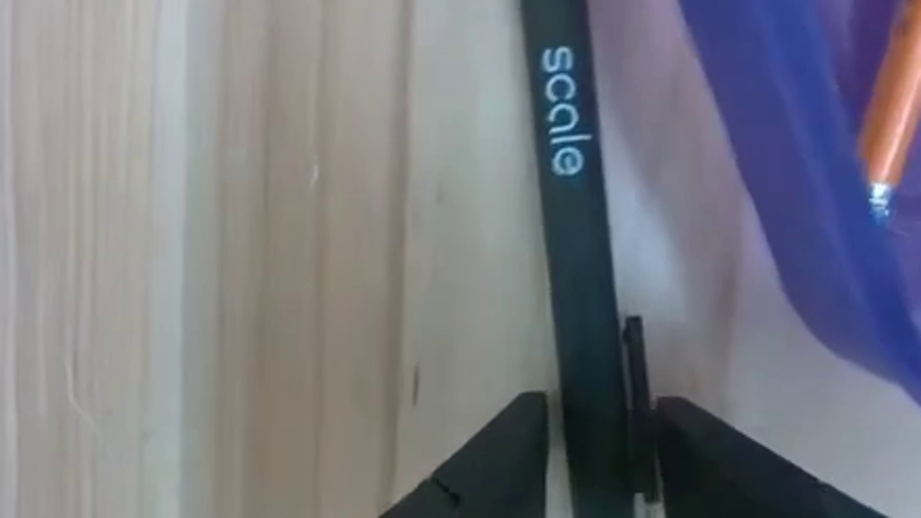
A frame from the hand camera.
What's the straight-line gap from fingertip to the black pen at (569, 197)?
approximately 0.038 m
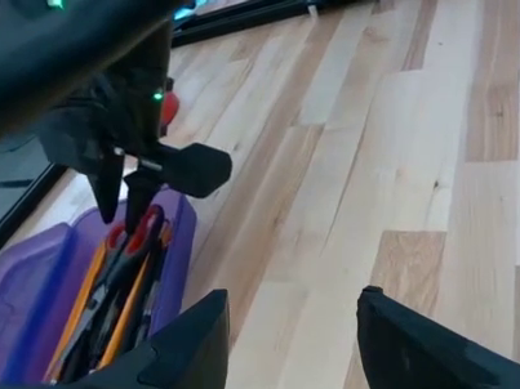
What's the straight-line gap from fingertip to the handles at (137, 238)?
approximately 0.315 m
